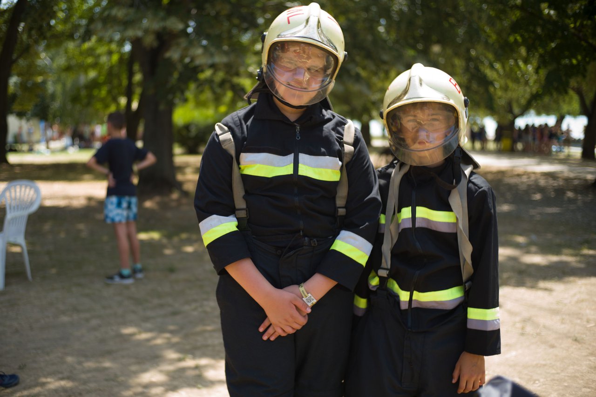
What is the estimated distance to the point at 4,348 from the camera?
15.0 feet

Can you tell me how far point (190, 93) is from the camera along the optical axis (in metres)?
13.5

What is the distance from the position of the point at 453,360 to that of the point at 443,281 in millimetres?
337

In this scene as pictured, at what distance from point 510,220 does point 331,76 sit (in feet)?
30.4

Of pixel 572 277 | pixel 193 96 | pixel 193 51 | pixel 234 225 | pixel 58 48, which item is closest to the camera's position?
pixel 234 225

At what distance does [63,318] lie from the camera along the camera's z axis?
5.35 meters

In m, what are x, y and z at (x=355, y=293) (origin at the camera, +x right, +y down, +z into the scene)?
(0.27, 0.45, 2.60)

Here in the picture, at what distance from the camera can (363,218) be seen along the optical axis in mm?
2316

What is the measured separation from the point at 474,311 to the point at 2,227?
10.0m

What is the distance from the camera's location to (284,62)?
2.34 meters

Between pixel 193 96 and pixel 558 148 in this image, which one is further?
pixel 558 148

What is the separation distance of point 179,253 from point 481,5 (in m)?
7.25

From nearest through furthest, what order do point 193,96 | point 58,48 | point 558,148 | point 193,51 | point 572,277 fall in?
point 572,277
point 193,51
point 193,96
point 58,48
point 558,148

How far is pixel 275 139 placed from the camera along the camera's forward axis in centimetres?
234

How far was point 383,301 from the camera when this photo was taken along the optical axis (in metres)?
2.46

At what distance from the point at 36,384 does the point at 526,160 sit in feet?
78.3

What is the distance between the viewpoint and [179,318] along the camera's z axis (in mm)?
5426

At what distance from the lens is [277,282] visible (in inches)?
90.6

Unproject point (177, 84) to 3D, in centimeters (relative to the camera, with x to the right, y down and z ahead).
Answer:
(-210, -198, 960)

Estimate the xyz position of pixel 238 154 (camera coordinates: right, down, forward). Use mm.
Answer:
(-249, -182, 2299)

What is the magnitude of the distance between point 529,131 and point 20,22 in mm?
27421

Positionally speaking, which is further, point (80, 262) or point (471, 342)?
point (80, 262)

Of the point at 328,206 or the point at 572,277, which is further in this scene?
the point at 572,277
